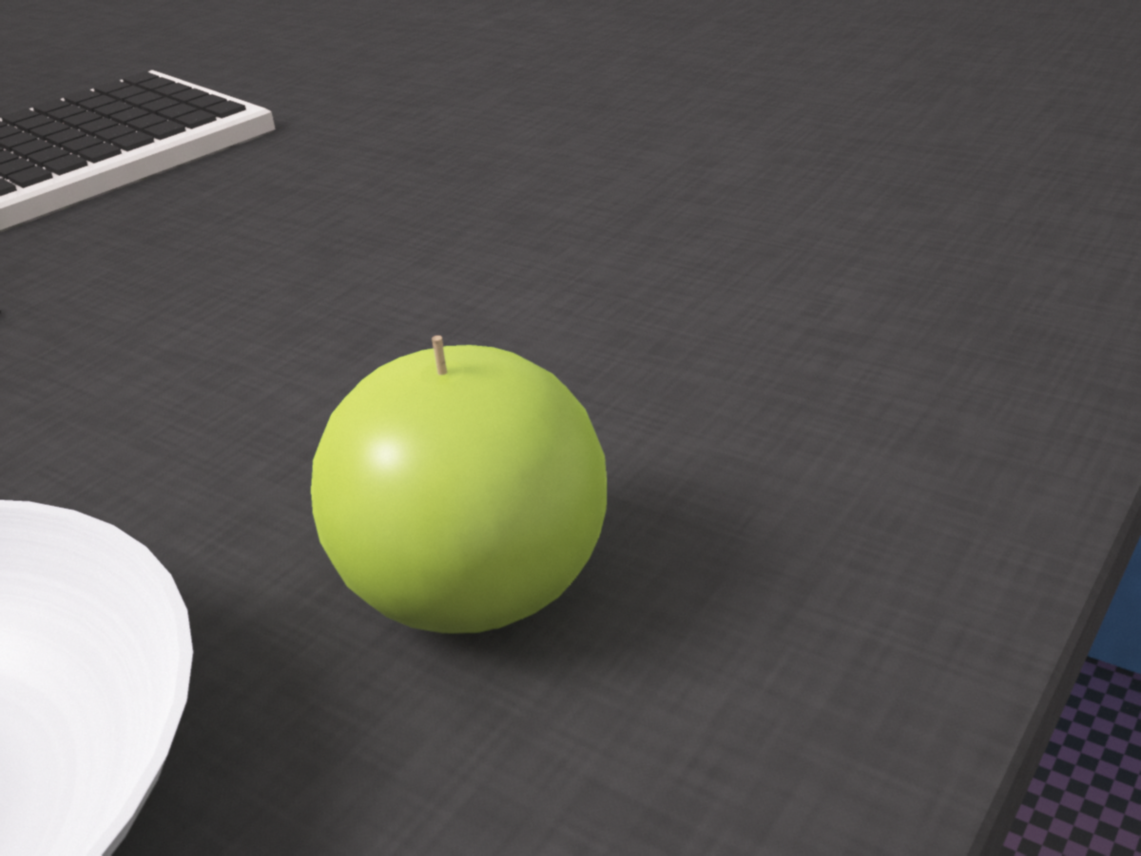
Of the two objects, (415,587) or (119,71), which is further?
(119,71)

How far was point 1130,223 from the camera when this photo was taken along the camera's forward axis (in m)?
0.51

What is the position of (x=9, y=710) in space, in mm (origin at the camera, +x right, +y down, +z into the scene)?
(-147, 74, 319)

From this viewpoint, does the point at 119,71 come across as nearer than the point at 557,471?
No

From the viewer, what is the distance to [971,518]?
0.36m

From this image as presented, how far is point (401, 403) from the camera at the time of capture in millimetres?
302

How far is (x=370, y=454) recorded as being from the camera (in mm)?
297

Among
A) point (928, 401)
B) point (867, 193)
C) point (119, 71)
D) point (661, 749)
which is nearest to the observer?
point (661, 749)

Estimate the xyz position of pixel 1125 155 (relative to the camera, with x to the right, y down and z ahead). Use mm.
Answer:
(258, -126, 566)

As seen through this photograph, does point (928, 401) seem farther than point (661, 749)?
Yes

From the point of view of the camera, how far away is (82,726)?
306 millimetres

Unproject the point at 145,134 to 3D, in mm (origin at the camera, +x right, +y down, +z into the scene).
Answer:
(-225, -155, 645)

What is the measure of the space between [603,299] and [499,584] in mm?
212

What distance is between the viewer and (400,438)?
0.30 metres

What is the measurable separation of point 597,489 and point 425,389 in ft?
0.17

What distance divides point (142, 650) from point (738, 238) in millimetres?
315

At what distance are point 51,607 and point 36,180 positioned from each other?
1.139 ft

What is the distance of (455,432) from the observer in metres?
0.29

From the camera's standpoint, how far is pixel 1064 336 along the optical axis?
0.44 meters

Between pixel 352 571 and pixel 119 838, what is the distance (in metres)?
0.09

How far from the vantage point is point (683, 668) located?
0.32 metres

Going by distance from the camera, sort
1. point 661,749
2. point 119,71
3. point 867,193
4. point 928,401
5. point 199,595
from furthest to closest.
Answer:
point 119,71 > point 867,193 > point 928,401 > point 199,595 > point 661,749

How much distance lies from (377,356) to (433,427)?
177 millimetres
